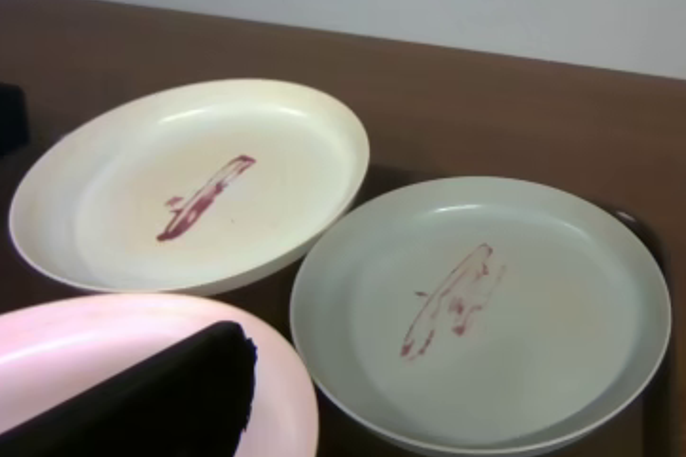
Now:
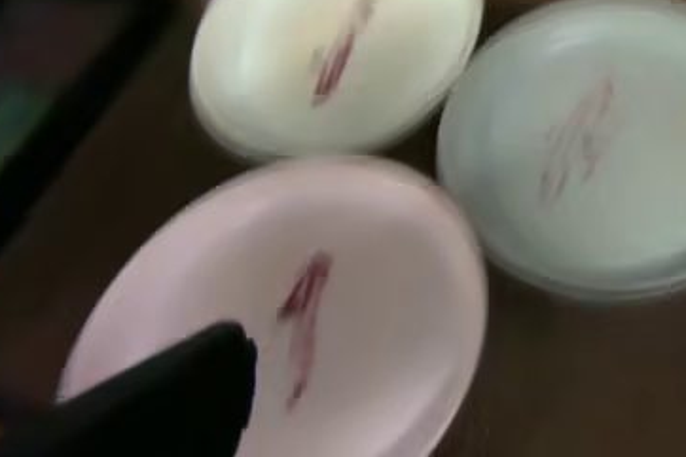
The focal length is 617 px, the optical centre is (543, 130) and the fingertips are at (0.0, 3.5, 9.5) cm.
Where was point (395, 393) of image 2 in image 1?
out of view
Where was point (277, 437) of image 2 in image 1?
out of view
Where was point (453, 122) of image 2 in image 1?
[312, 274]
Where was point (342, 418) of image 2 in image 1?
out of view
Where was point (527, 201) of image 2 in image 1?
[387, 357]
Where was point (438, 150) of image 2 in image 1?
[291, 301]
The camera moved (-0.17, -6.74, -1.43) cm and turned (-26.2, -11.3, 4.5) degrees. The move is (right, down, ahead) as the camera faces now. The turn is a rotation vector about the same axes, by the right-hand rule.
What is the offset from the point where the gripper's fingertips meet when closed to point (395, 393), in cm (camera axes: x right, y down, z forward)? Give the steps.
Match in image 1: out of view, so can't triangulate
Estimated depth ≈ 26.5 cm
Right of the camera = (x - centre x) × depth / focal length = (395 - 543) × 26.5 / 617 = -6.4 cm
Down from the camera = (y - centre y) × depth / focal length = (393 - 130) × 26.5 / 617 = 11.3 cm
From the fingertips = (right, down, depth) - fingertips = (-6.4, 11.3, 26.5) - (0.0, 3.5, 9.5) = (-6.4, 7.8, 17.0) cm
Would the fingertips close on that exact spot? no
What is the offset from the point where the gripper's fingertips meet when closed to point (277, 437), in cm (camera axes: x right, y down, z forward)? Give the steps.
Match in image 1: out of view, so can't triangulate
Estimated depth ≈ 25.8 cm
Right of the camera ≈ -11.3 cm
Down from the camera ≈ 13.0 cm
From the fingertips = (right, down, depth) - fingertips = (-11.3, 13.0, 25.8) - (0.0, 3.5, 9.5) = (-11.3, 9.5, 16.3) cm
Would the fingertips close on that exact spot? no
